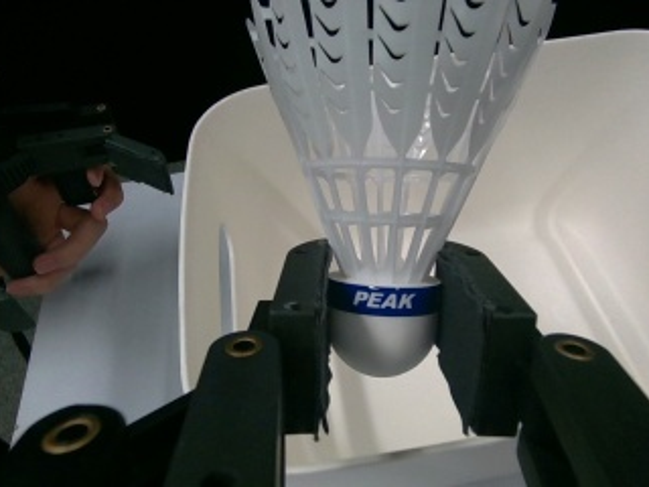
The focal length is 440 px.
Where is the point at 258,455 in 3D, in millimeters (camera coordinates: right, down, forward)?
(-7, 23, 47)

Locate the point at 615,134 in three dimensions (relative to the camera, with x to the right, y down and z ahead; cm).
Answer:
(18.5, -6.9, 27.2)

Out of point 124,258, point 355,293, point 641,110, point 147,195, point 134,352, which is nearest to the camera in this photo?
point 355,293

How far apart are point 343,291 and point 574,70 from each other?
0.241m

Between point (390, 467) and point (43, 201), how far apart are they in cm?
26.1

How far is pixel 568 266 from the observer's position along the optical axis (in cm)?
30.7

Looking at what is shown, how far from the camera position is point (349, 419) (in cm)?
26.3

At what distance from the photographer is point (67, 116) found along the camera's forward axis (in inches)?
9.65

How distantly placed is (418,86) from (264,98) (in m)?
0.168

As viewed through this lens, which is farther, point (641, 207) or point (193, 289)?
point (641, 207)

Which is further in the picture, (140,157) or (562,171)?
(562,171)

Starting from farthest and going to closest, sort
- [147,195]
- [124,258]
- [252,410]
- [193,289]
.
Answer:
[147,195] > [124,258] > [193,289] > [252,410]

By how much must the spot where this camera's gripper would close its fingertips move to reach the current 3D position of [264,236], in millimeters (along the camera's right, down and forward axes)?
(-49, -11, 159)

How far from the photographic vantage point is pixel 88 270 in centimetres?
34.3

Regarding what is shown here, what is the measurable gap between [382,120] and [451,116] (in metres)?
0.010

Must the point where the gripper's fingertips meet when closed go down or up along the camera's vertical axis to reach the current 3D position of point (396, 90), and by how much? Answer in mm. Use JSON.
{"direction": "up", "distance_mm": 28}

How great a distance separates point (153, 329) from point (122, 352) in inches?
0.93

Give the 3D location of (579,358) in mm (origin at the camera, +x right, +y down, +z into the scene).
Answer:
(37, 17, 63)

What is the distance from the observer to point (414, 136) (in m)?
0.065

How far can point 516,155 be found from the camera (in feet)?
0.943

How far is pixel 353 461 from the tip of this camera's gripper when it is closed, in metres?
0.052

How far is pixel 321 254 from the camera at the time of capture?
0.286 feet

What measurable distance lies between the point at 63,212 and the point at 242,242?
0.130 meters

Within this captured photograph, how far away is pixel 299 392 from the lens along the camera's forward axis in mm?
71

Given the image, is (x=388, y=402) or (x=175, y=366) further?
(x=175, y=366)

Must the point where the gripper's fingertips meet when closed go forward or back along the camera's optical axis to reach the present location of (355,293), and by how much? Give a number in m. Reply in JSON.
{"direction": "back", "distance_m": 0.036}

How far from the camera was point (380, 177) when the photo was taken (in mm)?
69
